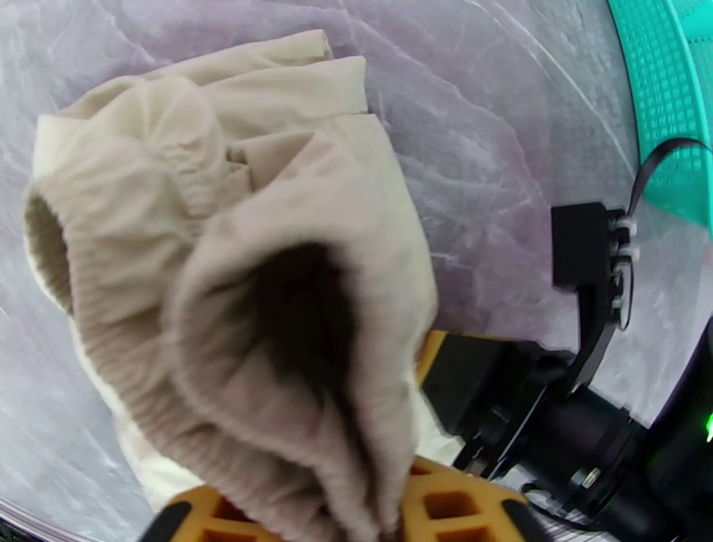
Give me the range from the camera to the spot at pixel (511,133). 23.0 cm.
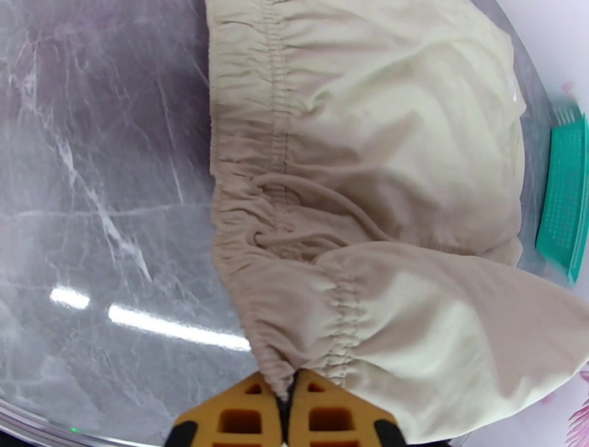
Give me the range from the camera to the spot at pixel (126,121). 15.3 cm.
